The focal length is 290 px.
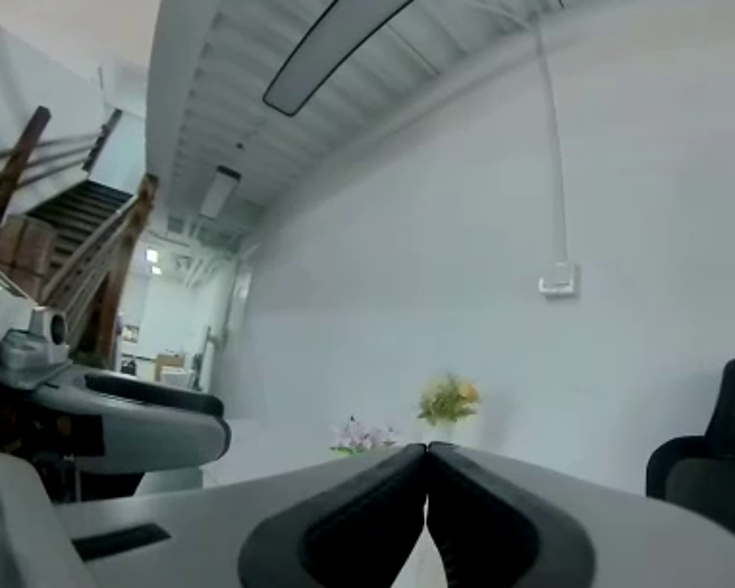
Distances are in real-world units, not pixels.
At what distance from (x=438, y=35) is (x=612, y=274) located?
1453 millimetres

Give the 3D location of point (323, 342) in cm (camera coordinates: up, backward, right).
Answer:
(-24.5, -149.3, -22.9)

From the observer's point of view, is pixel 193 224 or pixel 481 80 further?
pixel 193 224

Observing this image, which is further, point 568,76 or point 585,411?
point 568,76

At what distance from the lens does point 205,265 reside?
426.1 centimetres

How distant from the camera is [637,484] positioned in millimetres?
350

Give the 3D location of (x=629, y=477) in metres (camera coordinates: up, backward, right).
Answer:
(-0.376, -0.367, 0.499)

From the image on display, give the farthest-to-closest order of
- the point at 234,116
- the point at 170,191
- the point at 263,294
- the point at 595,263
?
the point at 170,191, the point at 263,294, the point at 234,116, the point at 595,263

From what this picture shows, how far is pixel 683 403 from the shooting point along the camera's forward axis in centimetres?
32.5

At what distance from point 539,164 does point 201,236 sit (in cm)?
441.6

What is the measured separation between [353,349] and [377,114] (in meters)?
1.55

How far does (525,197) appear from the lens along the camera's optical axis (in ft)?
2.46

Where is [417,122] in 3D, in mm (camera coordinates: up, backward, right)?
(903, -1374, 233)

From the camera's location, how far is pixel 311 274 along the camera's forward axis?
1.84 meters

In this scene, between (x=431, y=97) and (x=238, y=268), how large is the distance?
3.23 metres

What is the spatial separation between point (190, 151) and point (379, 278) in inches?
95.73

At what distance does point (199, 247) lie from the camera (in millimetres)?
4078

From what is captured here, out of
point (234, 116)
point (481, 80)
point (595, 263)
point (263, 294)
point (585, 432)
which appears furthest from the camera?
point (263, 294)

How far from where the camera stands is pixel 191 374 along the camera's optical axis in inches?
150.15

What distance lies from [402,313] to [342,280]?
522 millimetres

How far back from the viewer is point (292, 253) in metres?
2.25

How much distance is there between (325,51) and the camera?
3.325 ft

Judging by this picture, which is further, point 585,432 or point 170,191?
point 170,191
